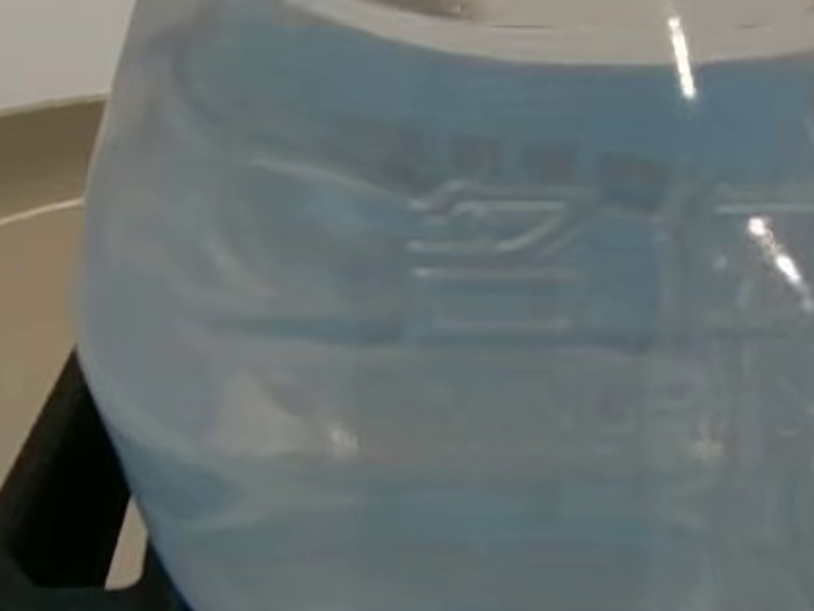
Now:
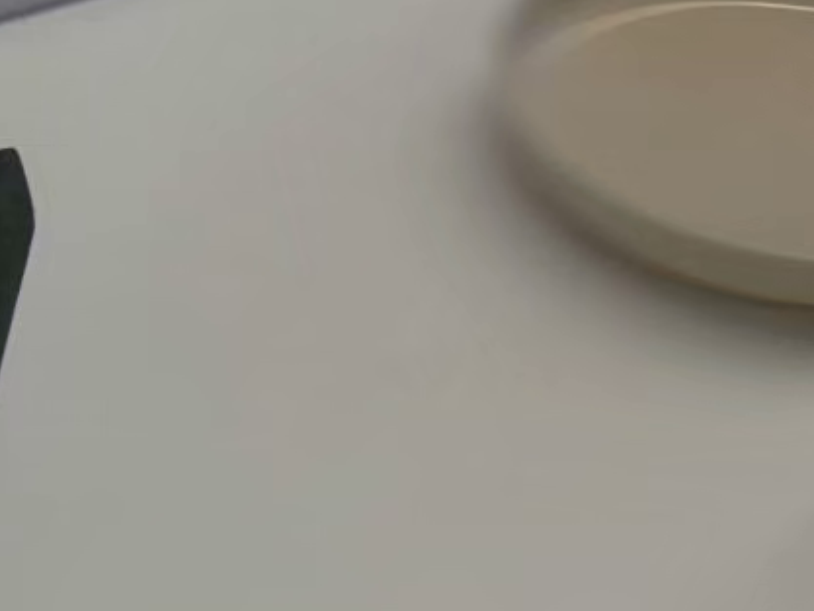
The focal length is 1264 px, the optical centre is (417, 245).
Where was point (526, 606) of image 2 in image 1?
out of view
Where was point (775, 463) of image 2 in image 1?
out of view
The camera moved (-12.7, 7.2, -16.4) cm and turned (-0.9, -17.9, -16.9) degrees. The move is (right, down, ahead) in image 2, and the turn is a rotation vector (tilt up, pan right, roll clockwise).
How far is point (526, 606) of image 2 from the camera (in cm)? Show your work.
In image 1: out of view, so can't triangulate
Estimated depth ≈ 32.2 cm
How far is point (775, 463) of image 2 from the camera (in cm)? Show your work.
In image 1: out of view, so can't triangulate
Estimated depth ≈ 36.0 cm
